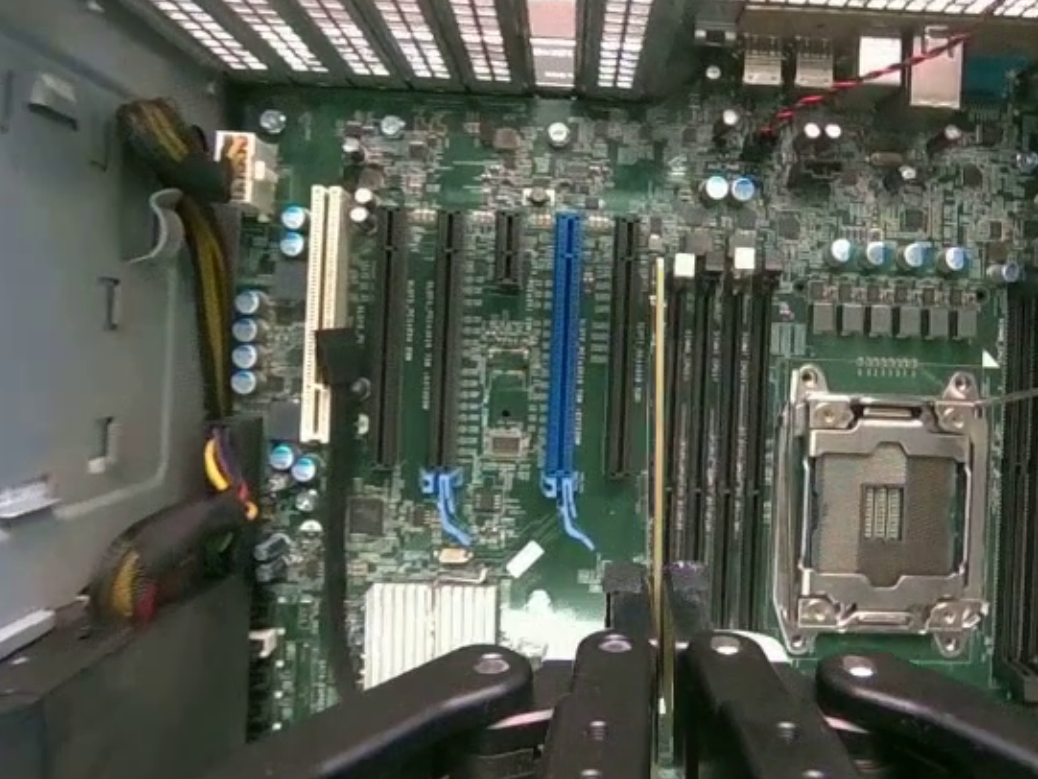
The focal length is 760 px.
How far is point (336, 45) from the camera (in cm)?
22.9
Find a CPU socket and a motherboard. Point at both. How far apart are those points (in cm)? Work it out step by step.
CPU socket: at (881, 511), depth ≈ 26.9 cm
Motherboard: at (843, 277), depth ≈ 27.1 cm
Offset in the image plane ≈ 8.5 cm
Depth offset = 27.1 − 26.9 = 0.2 cm
Distance = √(offset in the image plane² + depth offset²) = √(8.5² + 0.2²) = 8.5 cm
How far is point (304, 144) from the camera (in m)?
0.265
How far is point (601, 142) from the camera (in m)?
0.269
